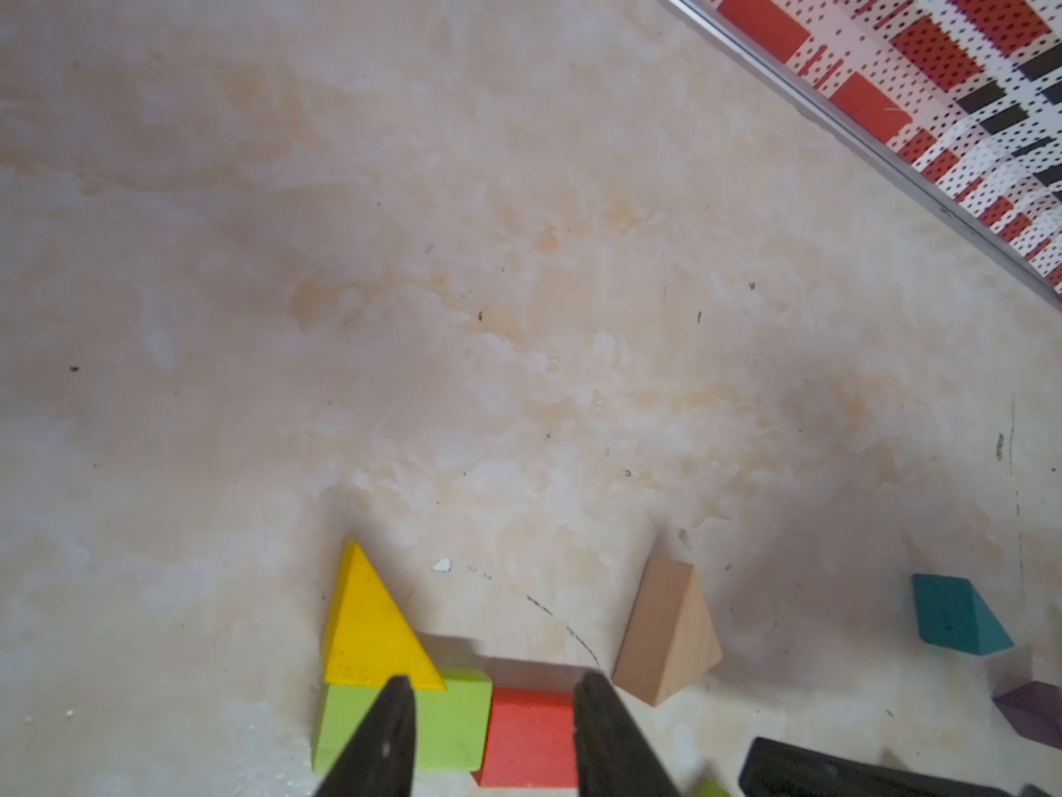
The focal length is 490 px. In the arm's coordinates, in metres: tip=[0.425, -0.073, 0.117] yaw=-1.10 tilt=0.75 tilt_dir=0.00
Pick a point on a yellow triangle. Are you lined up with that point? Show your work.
Yellow triangle: pixel (372, 647)
Where the gripper would land if lowered vertically: (407, 631)
Error right in the image ≈ -0.011 m
Error up in the image ≈ -0.004 m
Image right, in the arm's axes = (cos(yaw), sin(yaw)) = (cos(-1.10), sin(-1.10)) = (0.454, -0.891)
Image up, in the arm's axes = (-sin(yaw), cos(yaw)) = (0.891, 0.454)
Move = error right × image right + error up × image up = -0.011 × (0.454, -0.891) + (-0.004) × (0.891, 0.454) = (-0.009, 0.008) m
New position = tip + move = (0.425, -0.073) + (-0.009, 0.008) = (0.416, -0.065) m
Length of the move = √((-0.009)² + 0.008²) = 0.012 m
Lined up (within 0.02 m)? 0.012 < 0.02, so yes
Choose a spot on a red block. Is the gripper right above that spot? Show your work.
Red block: pixel (531, 749)
Where the gripper would land if lowered vertically: (407, 631)
Error right in the image ≈ 0.052 m
Error up in the image ≈ -0.047 m
Image right, in the arm's axes = (cos(yaw), sin(yaw)) = (cos(-1.10), sin(-1.10)) = (0.454, -0.891)
Image up, in the arm's axes = (-sin(yaw), cos(yaw)) = (0.891, 0.454)
Move = error right × image right + error up × image up = 0.052 × (0.454, -0.891) + (-0.047) × (0.891, 0.454) = (-0.018, -0.068) m
New position = tip + move = (0.425, -0.073) + (-0.018, -0.068) = (0.407, -0.141) m
Length of the move = √((-0.018)² + (-0.068)²) = 0.070 m
Lined up (within 0.02 m)? 0.070 ≥ 0.02, so no
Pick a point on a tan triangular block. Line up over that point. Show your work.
Tan triangular block: pixel (670, 650)
Where the gripper would land if lowered vertically: (407, 631)
Error right in the image ≈ 0.113 m
Error up in the image ≈ -0.017 m
Image right, in the arm's axes = (cos(yaw), sin(yaw)) = (cos(-1.10), sin(-1.10)) = (0.454, -0.891)
Image up, in the arm's axes = (-sin(yaw), cos(yaw)) = (0.891, 0.454)
Move = error right × image right + error up × image up = 0.113 × (0.454, -0.891) + (-0.017) × (0.891, 0.454) = (0.036, -0.108) m
New position = tip + move = (0.425, -0.073) + (0.036, -0.108) = (0.461, -0.181) m
Length of the move = √(0.036² + (-0.108)²) = 0.114 m
Already lined up (within 0.02 m)? 0.114 ≥ 0.02, so no
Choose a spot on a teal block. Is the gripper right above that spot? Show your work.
Teal block: pixel (958, 623)
Where the gripper would land if lowered vertically: (407, 631)
Error right in the image ≈ 0.331 m
Error up in the image ≈ -0.022 m
Image right, in the arm's axes = (cos(yaw), sin(yaw)) = (cos(-1.10), sin(-1.10)) = (0.454, -0.891)
Image up, in the arm's axes = (-sin(yaw), cos(yaw)) = (0.891, 0.454)
Move = error right × image right + error up × image up = 0.331 × (0.454, -0.891) + (-0.022) × (0.891, 0.454) = (0.131, -0.305) m
New position = tip + move = (0.425, -0.073) + (0.131, -0.305) = (0.556, -0.378) m
Length of the move = √(0.131² + (-0.305)²) = 0.332 m
Lined up (within 0.02 m)? 0.332 ≥ 0.02, so no
